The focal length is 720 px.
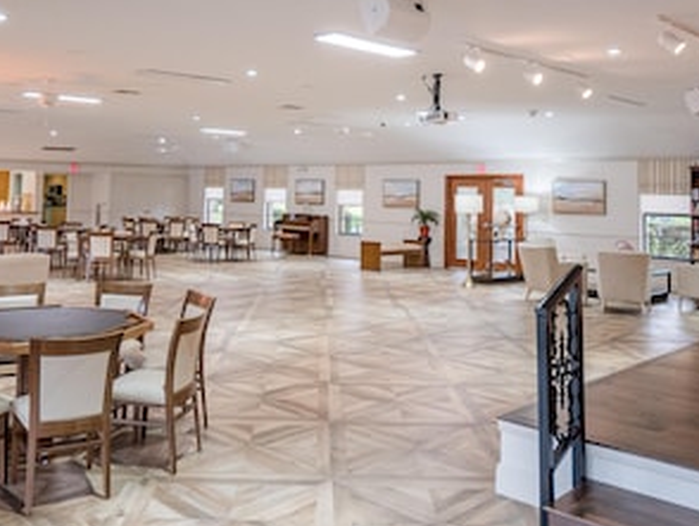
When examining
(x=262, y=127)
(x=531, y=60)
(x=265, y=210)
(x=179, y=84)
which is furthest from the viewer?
(x=265, y=210)

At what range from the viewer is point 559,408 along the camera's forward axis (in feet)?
12.4

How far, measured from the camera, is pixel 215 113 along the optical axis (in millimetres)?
11626

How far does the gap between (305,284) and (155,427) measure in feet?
25.4

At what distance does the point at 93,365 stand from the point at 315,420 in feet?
6.13

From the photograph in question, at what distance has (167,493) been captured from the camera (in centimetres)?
394

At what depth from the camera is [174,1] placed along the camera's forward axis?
15.3ft

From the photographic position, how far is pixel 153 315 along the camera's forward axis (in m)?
9.14

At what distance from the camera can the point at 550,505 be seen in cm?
349

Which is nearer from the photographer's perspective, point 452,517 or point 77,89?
point 452,517

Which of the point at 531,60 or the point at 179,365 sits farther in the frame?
the point at 531,60

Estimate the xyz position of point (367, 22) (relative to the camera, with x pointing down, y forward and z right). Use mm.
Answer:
(-1463, 4225, 106)

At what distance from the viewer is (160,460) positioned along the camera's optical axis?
4.40m

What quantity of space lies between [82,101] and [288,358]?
18.4 ft

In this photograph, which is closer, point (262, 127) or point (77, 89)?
point (77, 89)

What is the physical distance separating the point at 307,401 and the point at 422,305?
5080mm

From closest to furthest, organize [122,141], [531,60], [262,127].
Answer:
1. [531,60]
2. [262,127]
3. [122,141]

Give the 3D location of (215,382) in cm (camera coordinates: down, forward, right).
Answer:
(93, 611, -111)

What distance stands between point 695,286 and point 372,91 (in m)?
5.68

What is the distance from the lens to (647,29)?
5.44 metres

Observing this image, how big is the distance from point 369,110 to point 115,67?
4.64 meters

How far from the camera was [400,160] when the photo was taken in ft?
54.1

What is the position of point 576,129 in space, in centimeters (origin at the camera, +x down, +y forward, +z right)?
(-231, 1229, 384)
